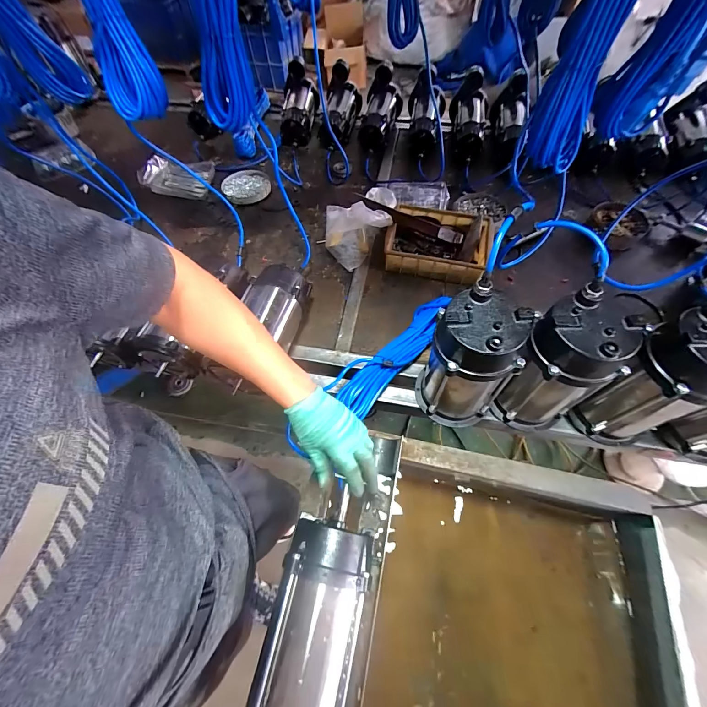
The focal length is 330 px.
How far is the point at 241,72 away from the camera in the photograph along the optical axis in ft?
1.67

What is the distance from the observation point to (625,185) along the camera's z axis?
0.93m

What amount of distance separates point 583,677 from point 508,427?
0.43 meters

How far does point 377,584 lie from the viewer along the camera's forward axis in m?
0.51

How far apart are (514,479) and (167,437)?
0.55 meters

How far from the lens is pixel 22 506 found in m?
0.18

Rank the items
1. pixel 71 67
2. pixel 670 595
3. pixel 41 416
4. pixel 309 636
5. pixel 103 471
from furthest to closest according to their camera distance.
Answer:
1. pixel 71 67
2. pixel 670 595
3. pixel 309 636
4. pixel 103 471
5. pixel 41 416

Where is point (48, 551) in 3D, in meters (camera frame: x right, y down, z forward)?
(-0.171, 0.111, 0.184)

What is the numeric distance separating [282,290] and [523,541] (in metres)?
0.71

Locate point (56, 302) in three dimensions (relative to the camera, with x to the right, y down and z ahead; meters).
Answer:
(-0.212, -0.036, 0.234)

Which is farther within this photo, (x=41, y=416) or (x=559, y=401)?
(x=559, y=401)

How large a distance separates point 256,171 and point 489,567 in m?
1.18

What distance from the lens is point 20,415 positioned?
190 millimetres

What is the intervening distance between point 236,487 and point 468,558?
48.8cm

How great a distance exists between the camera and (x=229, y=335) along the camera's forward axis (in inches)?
16.22

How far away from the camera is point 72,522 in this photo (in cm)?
19.7

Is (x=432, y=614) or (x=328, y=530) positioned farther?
(x=432, y=614)

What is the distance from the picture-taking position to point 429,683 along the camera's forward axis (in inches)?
23.08

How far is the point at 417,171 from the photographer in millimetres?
1026

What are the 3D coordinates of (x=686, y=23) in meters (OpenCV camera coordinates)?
(0.403, -0.399, 0.397)

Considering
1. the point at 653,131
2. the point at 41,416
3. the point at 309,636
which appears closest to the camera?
the point at 41,416

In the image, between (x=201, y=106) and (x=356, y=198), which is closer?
(x=356, y=198)

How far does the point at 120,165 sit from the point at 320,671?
56.20 inches
